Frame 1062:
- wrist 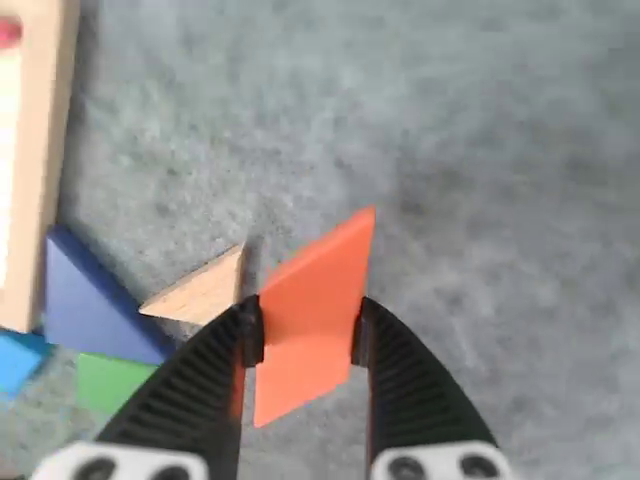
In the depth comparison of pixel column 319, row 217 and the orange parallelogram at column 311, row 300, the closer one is the orange parallelogram at column 311, row 300.
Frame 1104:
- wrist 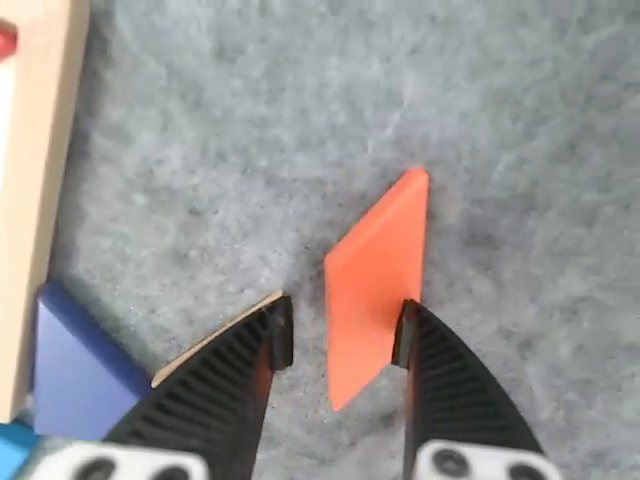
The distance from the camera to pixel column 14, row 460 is 5.8 inches.
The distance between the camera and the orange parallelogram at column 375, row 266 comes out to 4.7 inches.
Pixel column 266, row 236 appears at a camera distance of 4.9 inches.
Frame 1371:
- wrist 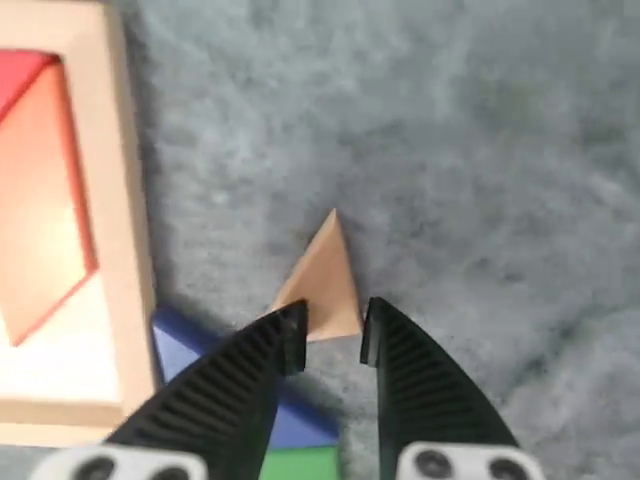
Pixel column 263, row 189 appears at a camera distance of 4.3 inches.
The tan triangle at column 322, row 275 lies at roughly 4.6 inches from the camera.
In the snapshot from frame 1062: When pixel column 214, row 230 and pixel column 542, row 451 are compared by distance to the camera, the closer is pixel column 214, row 230.
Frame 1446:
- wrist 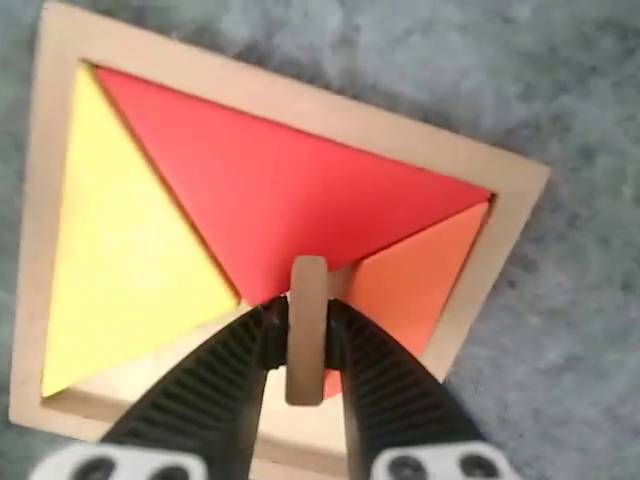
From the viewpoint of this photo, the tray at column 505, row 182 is 4.5 inches away.
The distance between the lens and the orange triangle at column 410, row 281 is 5.0 inches.
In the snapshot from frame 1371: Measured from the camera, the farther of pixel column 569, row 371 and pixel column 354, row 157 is pixel column 569, row 371.
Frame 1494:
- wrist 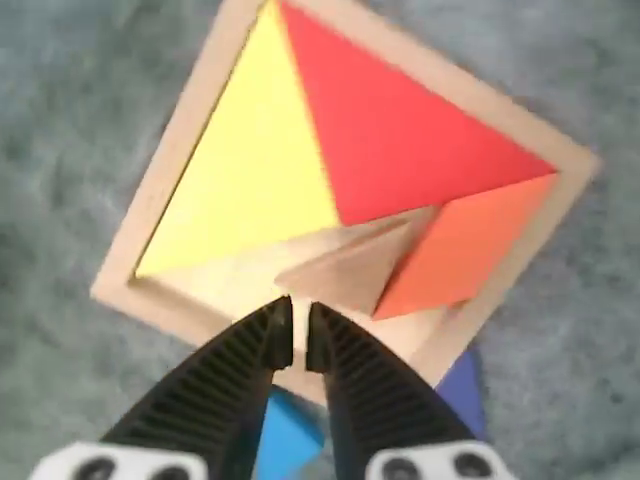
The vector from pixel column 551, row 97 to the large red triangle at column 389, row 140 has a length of 2.2 inches.
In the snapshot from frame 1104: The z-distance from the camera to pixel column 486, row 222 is 4.8 inches.
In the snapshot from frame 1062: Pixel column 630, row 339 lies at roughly 6.4 inches from the camera.
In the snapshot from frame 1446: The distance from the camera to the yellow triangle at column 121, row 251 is 4.8 inches.
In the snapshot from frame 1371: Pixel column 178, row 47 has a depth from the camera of 3.8 inches.
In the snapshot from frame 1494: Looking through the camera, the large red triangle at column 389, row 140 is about 5.5 inches away.
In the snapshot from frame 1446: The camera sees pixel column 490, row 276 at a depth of 4.9 inches.
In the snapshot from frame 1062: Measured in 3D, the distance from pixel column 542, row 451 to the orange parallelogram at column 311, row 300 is 5.7 inches.
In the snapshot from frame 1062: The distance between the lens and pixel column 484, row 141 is 5.1 inches.
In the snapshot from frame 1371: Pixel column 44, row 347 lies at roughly 5.3 inches from the camera.
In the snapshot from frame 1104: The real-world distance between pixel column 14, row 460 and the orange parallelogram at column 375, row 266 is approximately 5.3 inches.
